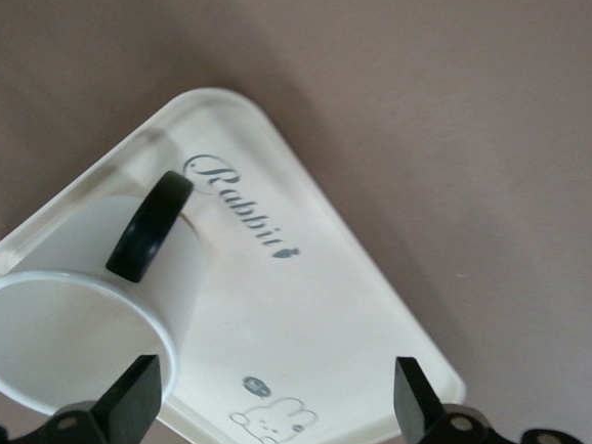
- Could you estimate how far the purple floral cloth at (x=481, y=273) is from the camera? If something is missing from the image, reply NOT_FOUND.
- NOT_FOUND
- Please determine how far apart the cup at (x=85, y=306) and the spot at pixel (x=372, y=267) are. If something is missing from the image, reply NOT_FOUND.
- Best guess: 174 millimetres.
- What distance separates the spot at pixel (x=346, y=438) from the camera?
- Approximately 341 millimetres.
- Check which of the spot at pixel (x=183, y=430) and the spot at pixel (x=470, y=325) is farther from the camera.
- the spot at pixel (x=183, y=430)
